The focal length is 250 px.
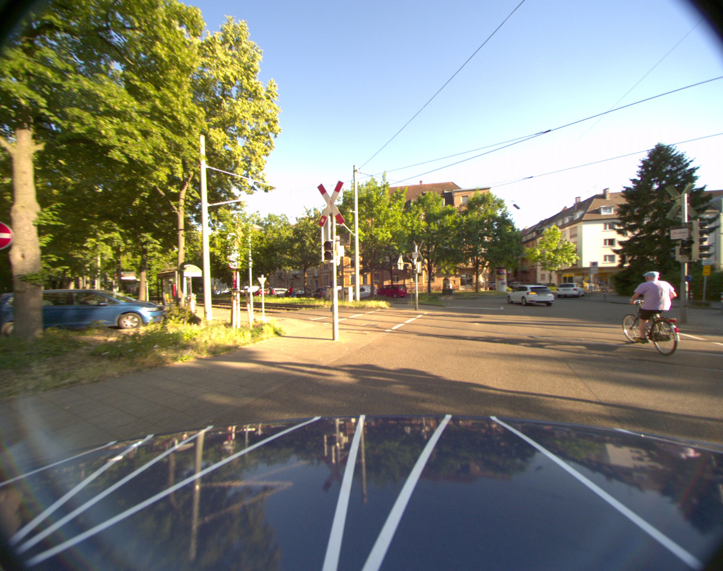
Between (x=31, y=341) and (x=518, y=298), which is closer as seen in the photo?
(x=31, y=341)

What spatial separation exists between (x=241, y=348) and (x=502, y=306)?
1656 cm

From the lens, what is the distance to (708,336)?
7.35m

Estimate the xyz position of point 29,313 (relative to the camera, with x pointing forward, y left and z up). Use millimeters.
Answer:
(6570, 8617, -652)

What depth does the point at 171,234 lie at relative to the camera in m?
17.6

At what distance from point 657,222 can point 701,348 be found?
26.7 meters

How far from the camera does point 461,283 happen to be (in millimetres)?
54639

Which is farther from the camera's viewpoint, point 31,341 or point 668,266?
point 668,266

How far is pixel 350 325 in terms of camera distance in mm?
10595

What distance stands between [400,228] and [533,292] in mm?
12403

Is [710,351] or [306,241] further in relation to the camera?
[306,241]

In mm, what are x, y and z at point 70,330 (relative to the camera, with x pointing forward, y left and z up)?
(8452, 9717, -1397)

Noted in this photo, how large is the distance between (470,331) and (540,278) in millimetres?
64387

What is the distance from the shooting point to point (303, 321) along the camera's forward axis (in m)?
12.4

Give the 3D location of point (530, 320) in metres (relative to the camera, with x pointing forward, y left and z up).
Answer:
(10.93, -7.20, -1.37)

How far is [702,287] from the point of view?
19.7 meters

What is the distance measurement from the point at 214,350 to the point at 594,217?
5916 cm

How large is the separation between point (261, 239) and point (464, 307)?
27.3 m

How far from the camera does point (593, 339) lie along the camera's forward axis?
23.4 ft

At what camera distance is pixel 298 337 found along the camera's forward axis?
8.46m

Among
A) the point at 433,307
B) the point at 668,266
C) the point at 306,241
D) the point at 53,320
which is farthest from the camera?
the point at 306,241

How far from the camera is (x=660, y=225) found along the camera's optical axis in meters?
24.4

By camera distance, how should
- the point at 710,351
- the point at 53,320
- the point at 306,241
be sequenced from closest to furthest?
the point at 710,351
the point at 53,320
the point at 306,241
